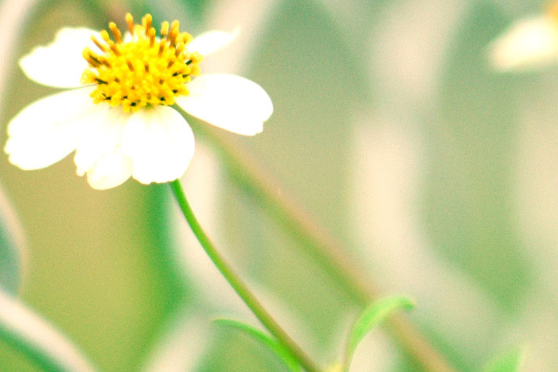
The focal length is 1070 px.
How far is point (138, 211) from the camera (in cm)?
20.9
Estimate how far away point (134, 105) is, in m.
0.109
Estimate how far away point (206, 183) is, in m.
0.196
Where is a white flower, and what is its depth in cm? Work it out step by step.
Position in the image: (130, 103)
Opposite edges: (12, 119), (258, 84)
Apparent size = sqrt((258 - 12)^2 + (119 - 84)^2) = 248 px
Real size: about 2.5 cm
Distance from the camera = focal length * real size / apparent size = 1070 * 2.5 / 248 = 10.8 cm
